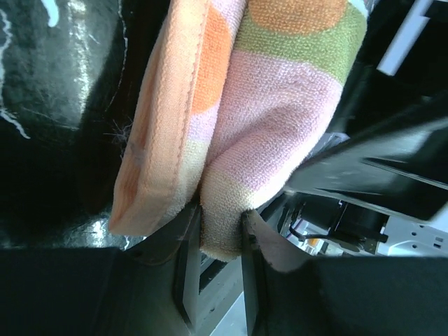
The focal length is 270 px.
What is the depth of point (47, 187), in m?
0.090
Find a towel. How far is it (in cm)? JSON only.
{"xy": [245, 78], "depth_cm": 11.4}
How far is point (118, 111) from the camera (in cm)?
10.1
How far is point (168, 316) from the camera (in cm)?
6.4
